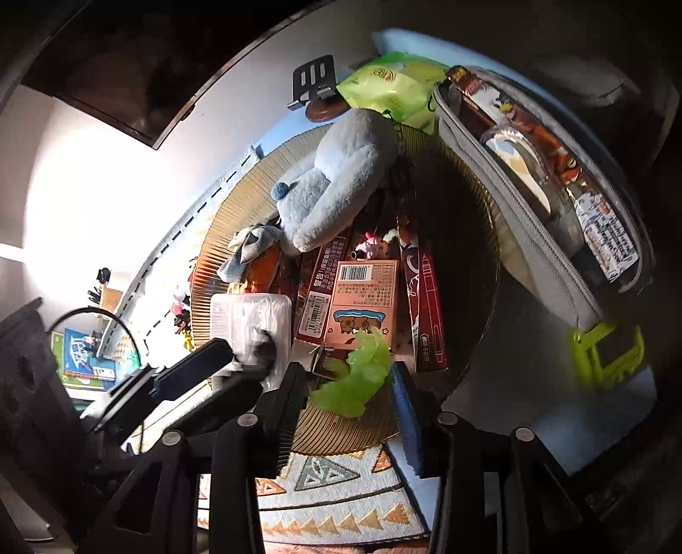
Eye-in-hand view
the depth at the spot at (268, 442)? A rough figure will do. Estimated at 7cm.
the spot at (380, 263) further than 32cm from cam No.
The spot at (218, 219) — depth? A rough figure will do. 25cm, roughly.
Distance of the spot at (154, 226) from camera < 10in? No.
